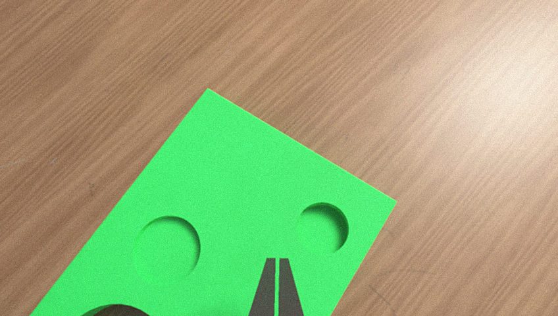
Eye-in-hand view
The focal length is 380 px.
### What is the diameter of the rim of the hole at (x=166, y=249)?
around 2.5 cm

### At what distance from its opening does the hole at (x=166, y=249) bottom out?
around 0.3 cm

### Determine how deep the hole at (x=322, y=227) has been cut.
around 0.6 cm

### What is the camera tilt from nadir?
around 18°

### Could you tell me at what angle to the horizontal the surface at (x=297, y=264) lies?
around 0°

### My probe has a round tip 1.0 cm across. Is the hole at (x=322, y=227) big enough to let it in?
yes

